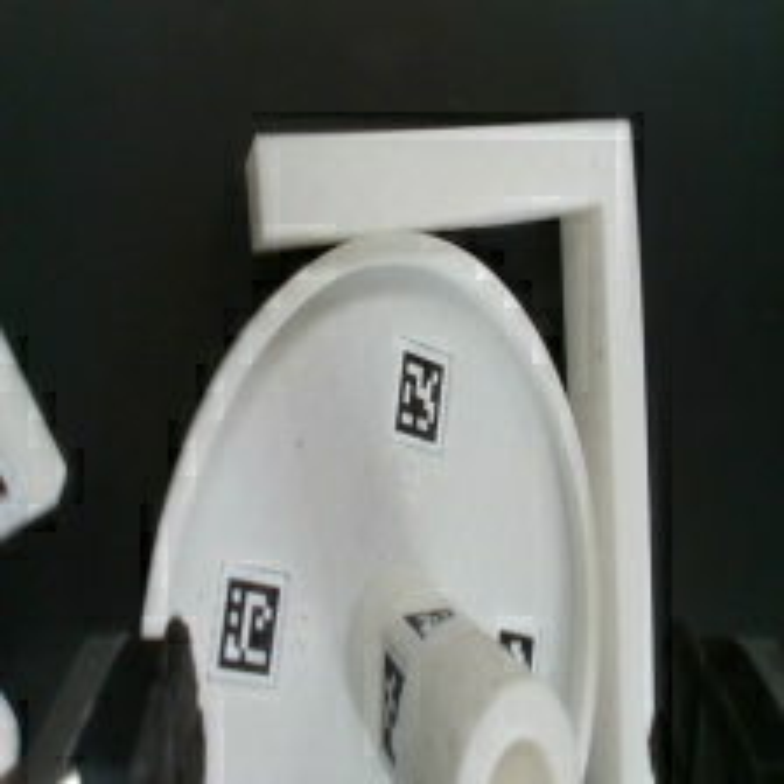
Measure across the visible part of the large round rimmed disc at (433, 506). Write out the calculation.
Real size: about 18.1 cm
Opposite edges: (161, 519), (587, 499)
Size in the image = sqrt((587 - 161)^2 + (519 - 499)^2) = 426 px
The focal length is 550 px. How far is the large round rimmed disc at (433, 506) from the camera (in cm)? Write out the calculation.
Depth = focal length * real size / size in the image = 550 * 18.1 / 426 = 23.4 cm
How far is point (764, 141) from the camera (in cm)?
32.4
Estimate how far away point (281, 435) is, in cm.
21.7
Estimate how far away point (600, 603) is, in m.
0.257
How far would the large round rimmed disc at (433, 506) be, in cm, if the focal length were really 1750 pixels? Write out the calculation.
Depth = focal length * real size / size in the image = 1750 * 18.1 / 426 = 74.4 cm
